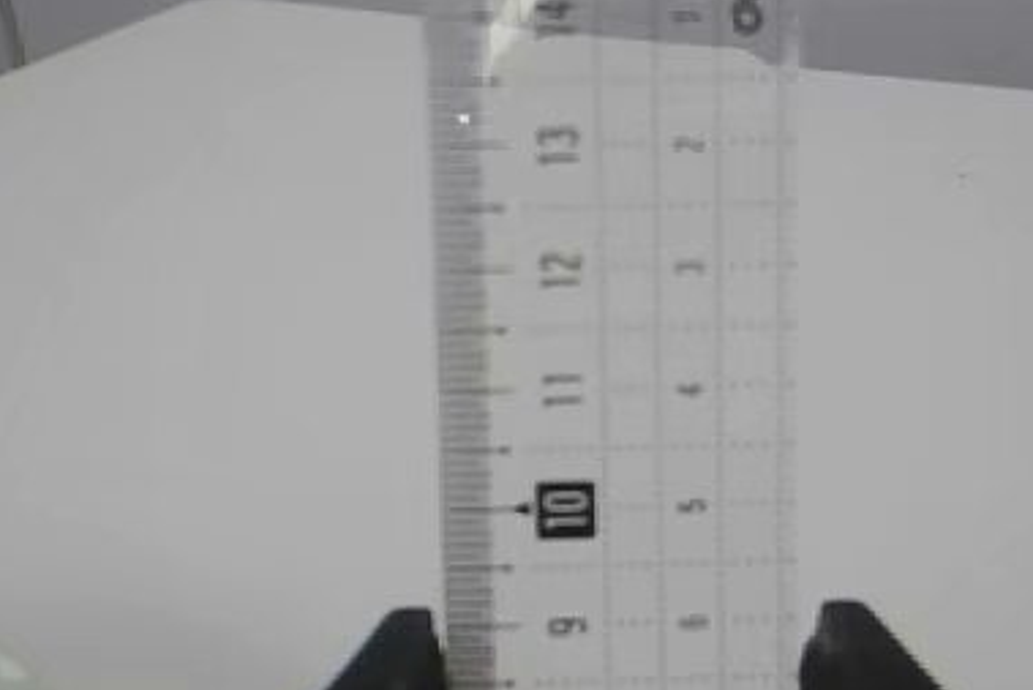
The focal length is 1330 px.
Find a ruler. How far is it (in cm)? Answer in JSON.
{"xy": [609, 31], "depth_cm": 10.8}
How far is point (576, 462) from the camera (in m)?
0.113
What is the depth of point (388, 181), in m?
0.645
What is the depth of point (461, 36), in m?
0.108
